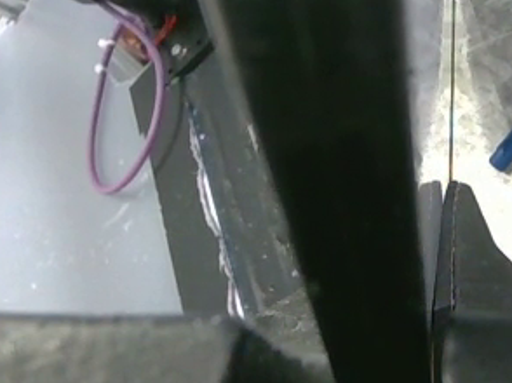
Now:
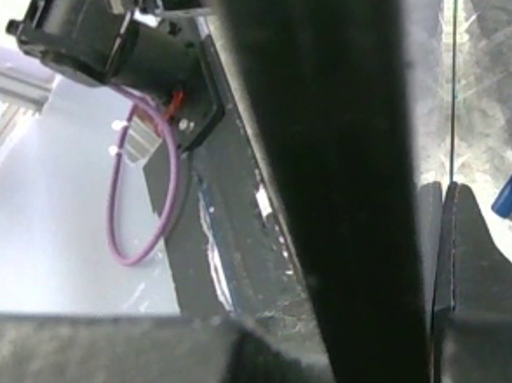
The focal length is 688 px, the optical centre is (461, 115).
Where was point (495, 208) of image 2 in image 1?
[493, 161]
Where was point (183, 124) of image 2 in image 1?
[176, 49]
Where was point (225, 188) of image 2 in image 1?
[217, 117]
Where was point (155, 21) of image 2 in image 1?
out of view
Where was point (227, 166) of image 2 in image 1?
[219, 95]
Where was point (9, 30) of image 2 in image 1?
out of view
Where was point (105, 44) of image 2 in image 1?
out of view
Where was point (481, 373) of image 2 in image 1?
on the gripper
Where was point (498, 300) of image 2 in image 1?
on the gripper
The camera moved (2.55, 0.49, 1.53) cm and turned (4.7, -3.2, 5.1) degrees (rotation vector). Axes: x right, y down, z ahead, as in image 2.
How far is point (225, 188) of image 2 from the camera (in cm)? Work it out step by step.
Same point in image 1: (217, 117)
Lens distortion: small
Without the rotation = (217, 117) rotated by (-4.7, 3.2, -5.1) degrees = (262, 193)
Disparity in x = 262 − 225 = 37 px
Pixels from centre = 262 − 461 = -199 px
Depth = (focal length × move right − pixels from centre × move ahead) / disparity = (688 × 2.55 − (-199) × 1.53) / 37 = (1754.4 − (-304.47)) / 37 = 2058.87 / 37 = 55.6 cm
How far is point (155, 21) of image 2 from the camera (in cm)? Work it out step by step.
Same point in image 1: out of view, so can't triangulate
Estimated depth ≈ 69.2 cm
